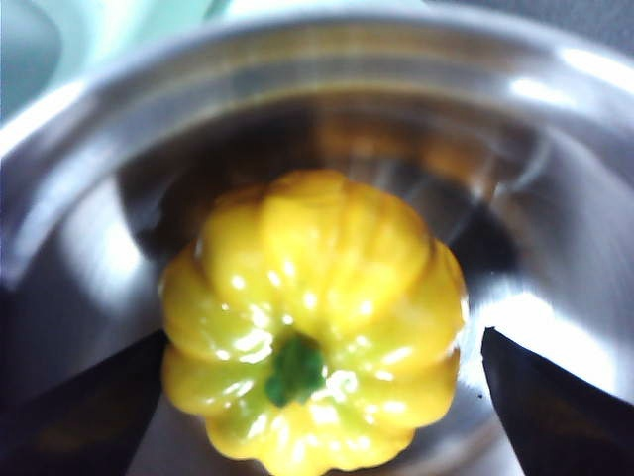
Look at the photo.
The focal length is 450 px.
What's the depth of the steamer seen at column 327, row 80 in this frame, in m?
That's 0.127 metres.

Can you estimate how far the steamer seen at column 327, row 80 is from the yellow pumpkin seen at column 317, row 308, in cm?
6.8 centimetres or so.

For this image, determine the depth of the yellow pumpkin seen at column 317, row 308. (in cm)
Somewhere near 9.4 centimetres.

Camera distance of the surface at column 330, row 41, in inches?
Around 4.8 inches.

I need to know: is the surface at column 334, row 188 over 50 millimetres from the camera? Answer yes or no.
yes

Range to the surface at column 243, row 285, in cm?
Its depth is about 9.5 centimetres.

